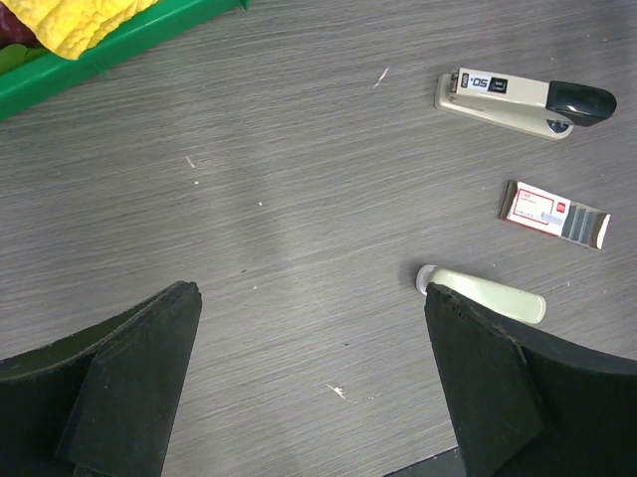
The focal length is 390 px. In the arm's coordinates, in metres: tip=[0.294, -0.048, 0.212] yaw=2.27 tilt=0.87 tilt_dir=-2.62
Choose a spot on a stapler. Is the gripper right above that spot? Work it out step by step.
Stapler: at (538, 108)
Where the gripper would land: (267, 255)
Error right in the picture: about 0.234 m
Error up in the picture: about 0.130 m
Picture right, in the arm's axes = (cos(yaw), sin(yaw)) = (cos(2.27), sin(2.27)) = (-0.644, 0.765)
Picture up, in the arm's axes = (-sin(yaw), cos(yaw)) = (-0.765, -0.644)
Move = error right * picture right + error up * picture up = 0.234 * (-0.644, 0.765) + 0.130 * (-0.765, -0.644) = (-0.250, 0.095) m
Goal = tip + move = (0.294, -0.048) + (-0.250, 0.095) = (0.044, 0.047) m
Length of the move = sqrt((-0.250)^2 + 0.095^2) = 0.267 m
Lined up (within 0.02 m)? 0.267 >= 0.02, so no
